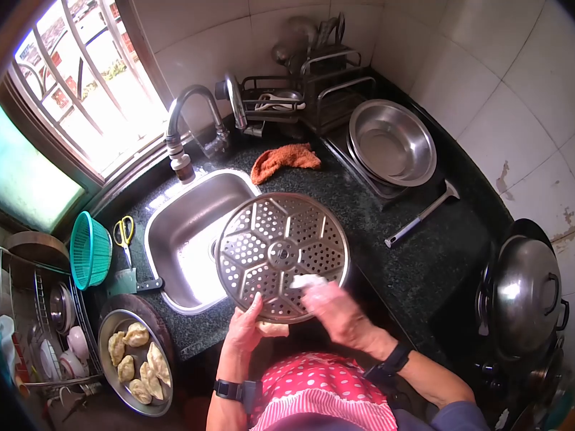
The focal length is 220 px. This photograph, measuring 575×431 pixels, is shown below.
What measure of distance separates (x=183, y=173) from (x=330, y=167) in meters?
0.407

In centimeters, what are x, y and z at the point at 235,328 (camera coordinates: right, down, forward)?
(-9.9, 20.5, 35.9)

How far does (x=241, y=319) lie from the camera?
1.207 feet

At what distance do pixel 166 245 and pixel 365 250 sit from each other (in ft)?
2.105

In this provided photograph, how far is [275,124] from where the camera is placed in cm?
68.6

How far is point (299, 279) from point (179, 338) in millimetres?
380

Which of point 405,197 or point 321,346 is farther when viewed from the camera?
point 321,346

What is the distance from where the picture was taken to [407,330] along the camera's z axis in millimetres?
447

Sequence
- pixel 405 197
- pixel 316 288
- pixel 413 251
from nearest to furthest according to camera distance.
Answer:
pixel 316 288, pixel 413 251, pixel 405 197

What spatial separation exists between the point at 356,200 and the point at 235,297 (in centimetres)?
40.3

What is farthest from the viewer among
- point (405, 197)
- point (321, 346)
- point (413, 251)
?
point (321, 346)

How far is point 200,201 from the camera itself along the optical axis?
0.719m

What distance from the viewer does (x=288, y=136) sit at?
27.02 inches

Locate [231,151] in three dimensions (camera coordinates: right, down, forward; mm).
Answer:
(-181, -204, 673)

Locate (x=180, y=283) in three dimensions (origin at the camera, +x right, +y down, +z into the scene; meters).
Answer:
(-0.356, 0.216, 0.644)

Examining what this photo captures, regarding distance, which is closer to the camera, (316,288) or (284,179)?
(316,288)

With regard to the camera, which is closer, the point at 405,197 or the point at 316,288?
the point at 316,288

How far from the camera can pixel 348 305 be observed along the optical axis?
1.214 feet

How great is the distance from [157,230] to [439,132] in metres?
1.053

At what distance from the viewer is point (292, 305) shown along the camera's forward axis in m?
0.400

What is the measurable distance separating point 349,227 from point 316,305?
0.258 meters

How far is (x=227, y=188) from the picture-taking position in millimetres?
711

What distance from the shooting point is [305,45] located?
0.484 m
